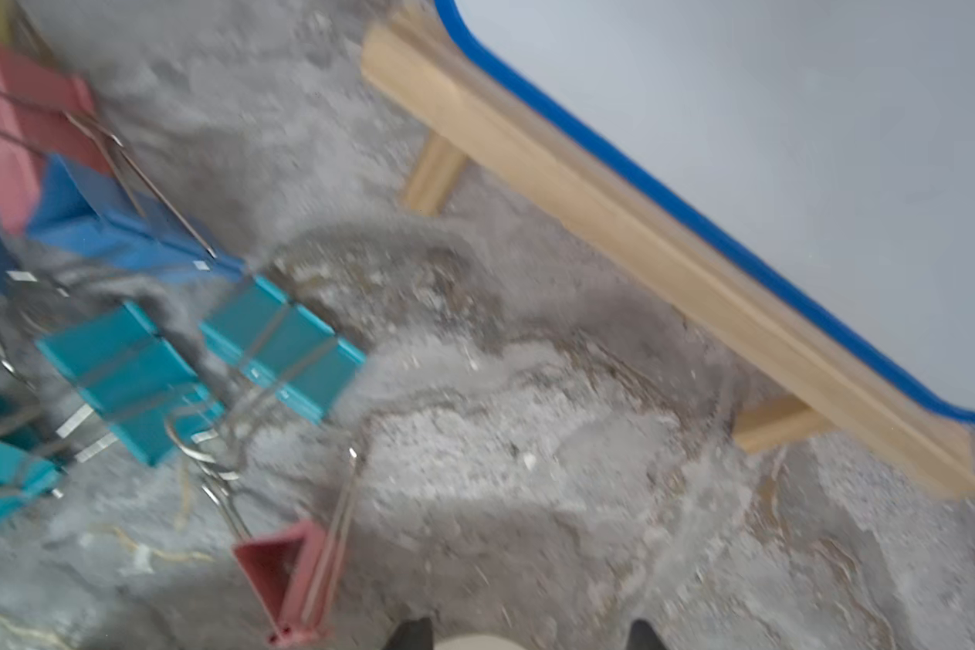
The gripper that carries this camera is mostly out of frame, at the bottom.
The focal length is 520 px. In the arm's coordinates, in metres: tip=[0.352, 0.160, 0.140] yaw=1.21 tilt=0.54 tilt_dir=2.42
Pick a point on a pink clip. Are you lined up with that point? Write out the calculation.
Pink clip: at (0, 69)
Going straight down, the gripper lands at: (468, 487)
Error right in the image: about -0.154 m
Error up in the image: about 0.136 m
Image right, in the arm's axes = (cos(yaw), sin(yaw)) = (cos(1.21), sin(1.21)) = (0.353, 0.936)
Image up, in the arm's axes = (-sin(yaw), cos(yaw)) = (-0.936, 0.353)
Move = error right * image right + error up * image up = -0.154 * (0.353, 0.936) + 0.136 * (-0.936, 0.353) = (-0.182, -0.096) m
Goal = tip + move = (0.352, 0.160) + (-0.182, -0.096) = (0.170, 0.064) m
Length of the move = sqrt((-0.182)^2 + (-0.096)^2) = 0.206 m
Lined up (within 0.02 m)? 0.206 >= 0.02, so no
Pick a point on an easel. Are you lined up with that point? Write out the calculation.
Easel: at (484, 123)
Going straight down, the gripper lands at: (468, 487)
Error right in the image: about -0.006 m, after correcting for the viewing angle (in raw pixels, the point is right of the landing spot)
Error up in the image: about 0.111 m
Image right, in the arm's axes = (cos(yaw), sin(yaw)) = (cos(1.21), sin(1.21)) = (0.353, 0.936)
Image up, in the arm's axes = (-sin(yaw), cos(yaw)) = (-0.936, 0.353)
Move = error right * image right + error up * image up = -0.006 * (0.353, 0.936) + 0.111 * (-0.936, 0.353) = (-0.106, 0.034) m
Goal = tip + move = (0.352, 0.160) + (-0.106, 0.034) = (0.246, 0.194) m
Length of the move = sqrt((-0.106)^2 + 0.034^2) = 0.111 m
Lined up (within 0.02 m)? 0.111 >= 0.02, so no
